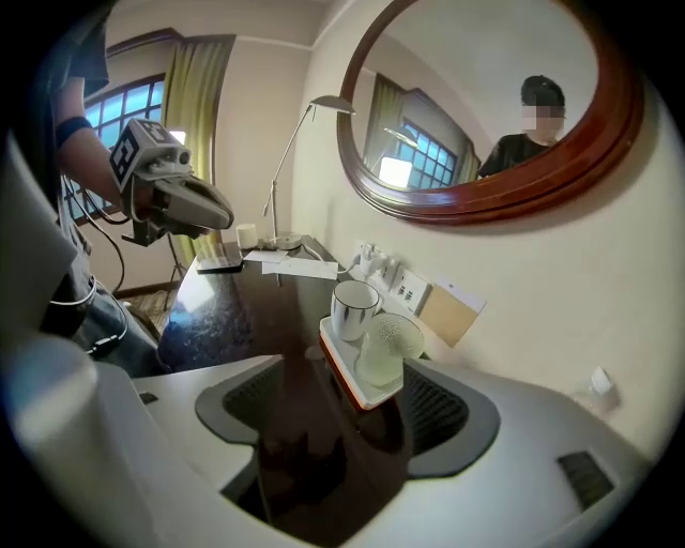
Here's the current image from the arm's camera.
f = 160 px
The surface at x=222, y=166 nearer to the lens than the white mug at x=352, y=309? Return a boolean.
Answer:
False
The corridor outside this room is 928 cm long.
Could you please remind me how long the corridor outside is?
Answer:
The corridor outside is 928 cm long.
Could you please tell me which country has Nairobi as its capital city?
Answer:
Nairobi is the capital city of Kenya.
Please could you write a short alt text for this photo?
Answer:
A gripper's view of a dark, glossy desk with cups on a small tray against a pale wall.
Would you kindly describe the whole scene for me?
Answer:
A gripper reaches over a dark, shiny desk towards a small tray holding a striped white mug and a pale green glass cup. A desk lamp and some papers are further back, with a curtained window beyond. On the left, someone is holding another gripper-like device, and a mirror on the wall shows a person in a dark top and cap.
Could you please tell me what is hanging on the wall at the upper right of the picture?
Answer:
An oval wooden-framed mirror
